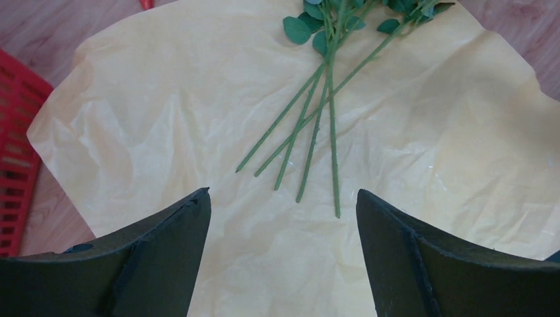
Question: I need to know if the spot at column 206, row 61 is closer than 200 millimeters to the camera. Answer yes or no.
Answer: no

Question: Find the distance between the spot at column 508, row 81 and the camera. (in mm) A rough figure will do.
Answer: 368 millimeters

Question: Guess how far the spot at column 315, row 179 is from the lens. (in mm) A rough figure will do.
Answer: 350 millimeters

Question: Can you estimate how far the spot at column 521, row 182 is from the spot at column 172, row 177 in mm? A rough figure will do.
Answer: 427 millimeters

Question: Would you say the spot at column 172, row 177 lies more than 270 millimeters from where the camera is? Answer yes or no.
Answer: yes

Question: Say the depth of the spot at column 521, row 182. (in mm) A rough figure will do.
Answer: 342 millimeters

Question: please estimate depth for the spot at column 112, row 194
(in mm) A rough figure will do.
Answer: 328 millimeters

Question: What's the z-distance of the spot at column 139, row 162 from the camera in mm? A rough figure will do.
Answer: 337 millimeters

